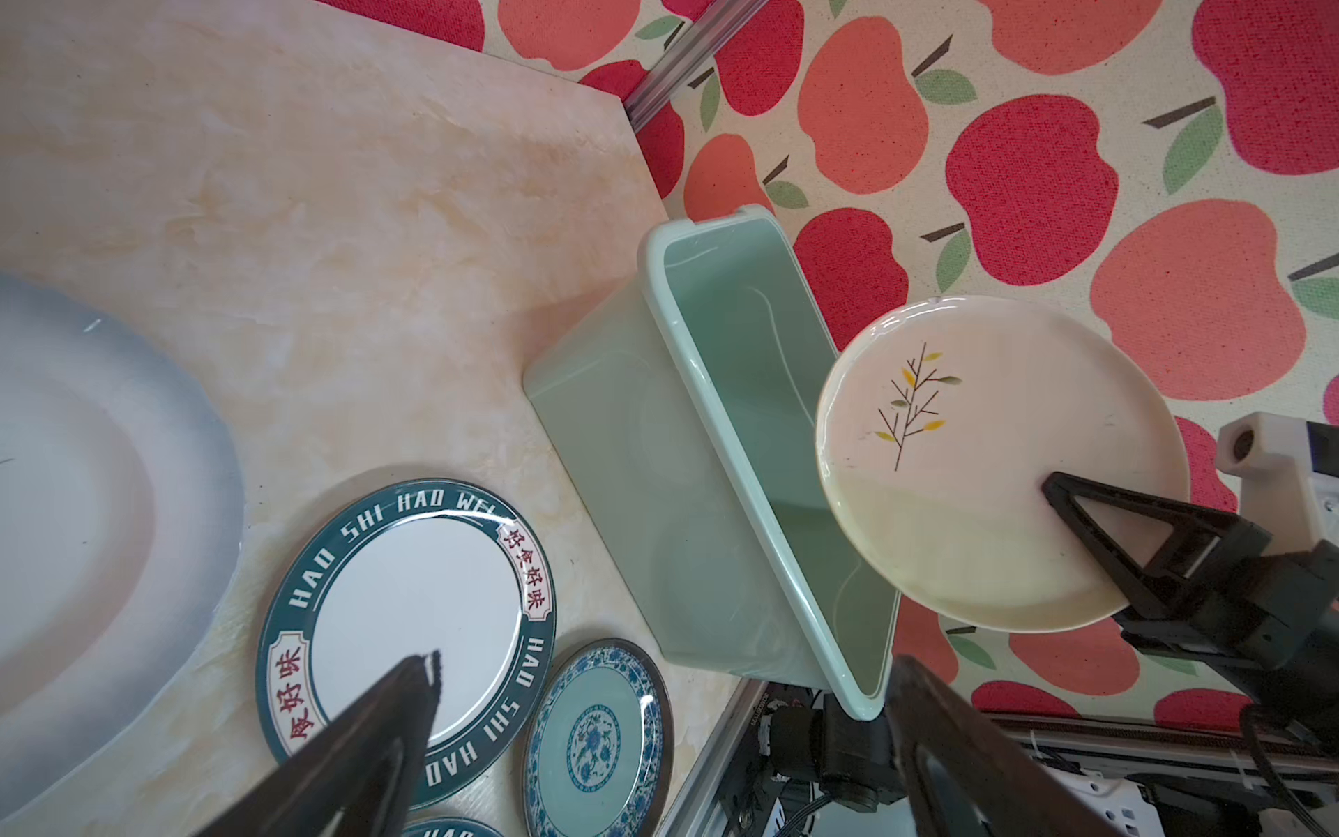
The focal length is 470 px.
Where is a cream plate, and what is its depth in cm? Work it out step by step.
Location: (973, 396)
Endpoints: (914, 598), (1075, 320)
Size in the image = √((1075 - 914)² + (598 - 320)²) = 321 px
True size ≈ 20.3 cm
Distance = focal length × true size / size in the image = 470 × 20.3 / 321 = 29.7 cm
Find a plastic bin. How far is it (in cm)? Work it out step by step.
Location: (676, 388)
Endpoints: (639, 277), (824, 688)
Size in the image = √((824 - 639)² + (688 - 277)²) = 451 px
True size ≈ 29.5 cm
Distance = focal length × true size / size in the image = 470 × 29.5 / 451 = 30.7 cm
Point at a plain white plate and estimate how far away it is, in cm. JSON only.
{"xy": [118, 460], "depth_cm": 22.0}
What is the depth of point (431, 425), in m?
0.354
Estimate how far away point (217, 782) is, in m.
0.230
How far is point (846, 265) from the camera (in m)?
0.643
